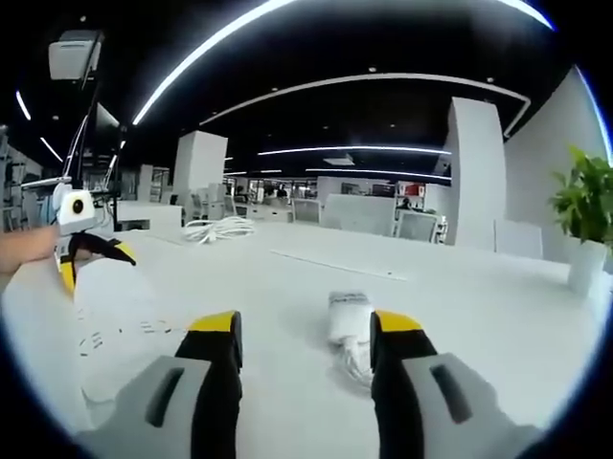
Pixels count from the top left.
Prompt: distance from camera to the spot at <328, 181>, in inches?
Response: The z-distance from the camera to the spot at <328, 181> is 185.3in.

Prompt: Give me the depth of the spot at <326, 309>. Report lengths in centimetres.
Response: Looking through the camera, the spot at <326, 309> is about 21.1cm away.

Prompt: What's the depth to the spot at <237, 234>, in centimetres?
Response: Measured from the camera, the spot at <237, 234> is 57.6cm away.

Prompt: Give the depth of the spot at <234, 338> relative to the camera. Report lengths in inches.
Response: In this image, the depth of the spot at <234, 338> is roughly 2.9in.

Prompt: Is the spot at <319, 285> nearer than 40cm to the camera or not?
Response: Yes.

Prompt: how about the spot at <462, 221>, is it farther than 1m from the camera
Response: Yes.

